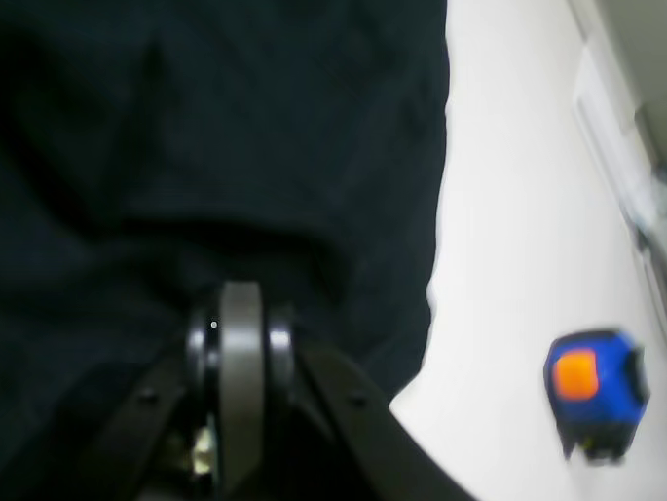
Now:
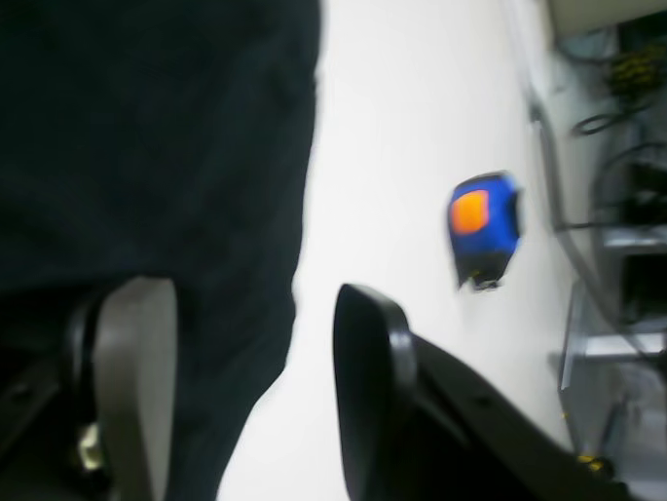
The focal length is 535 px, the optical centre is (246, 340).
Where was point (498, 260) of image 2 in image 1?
[619, 434]
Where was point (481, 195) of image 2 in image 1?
[588, 356]
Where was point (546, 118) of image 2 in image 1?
[658, 245]
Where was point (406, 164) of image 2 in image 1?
[495, 328]
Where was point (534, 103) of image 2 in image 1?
[641, 231]
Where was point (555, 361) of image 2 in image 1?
out of view
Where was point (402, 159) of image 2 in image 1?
[490, 323]
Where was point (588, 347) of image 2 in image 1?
out of view
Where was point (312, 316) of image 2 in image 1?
out of view
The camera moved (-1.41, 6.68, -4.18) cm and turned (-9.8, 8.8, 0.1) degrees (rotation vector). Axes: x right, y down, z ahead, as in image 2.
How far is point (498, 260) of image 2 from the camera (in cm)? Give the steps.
Match in image 1: (619, 434)
Lens distortion: small
Without the rotation = (619, 434) rotated by (9.8, -8.8, -0.1) degrees = (504, 337)
Disparity in y = 337 − 260 = 77 px
Pixels from centre = 337 − 340 = -3 px
Depth = (focal length × move down − pixels from centre × move ahead) ÷ disparity = (535 × 6.68 − (-3) × (-4.18)) ÷ 77 = (3573.8 − 12.54) ÷ 77 = 3561.26 ÷ 77 = 46.3 cm
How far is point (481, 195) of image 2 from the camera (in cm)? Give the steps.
Match in image 1: (588, 356)
Lens distortion: small
Without the rotation = (588, 356) rotated by (9.8, -8.8, -0.1) degrees = (484, 266)
Disparity in y = 266 − 195 = 71 px
Pixels from centre = 266 − 340 = -74 px
Depth = (focal length × move down − pixels from centre × move ahead) ÷ disparity = (535 × 6.68 − (-74) × (-4.18)) ÷ 71 = (3573.8 − 309.32) ÷ 71 = 3264.48 ÷ 71 = 46.0 cm
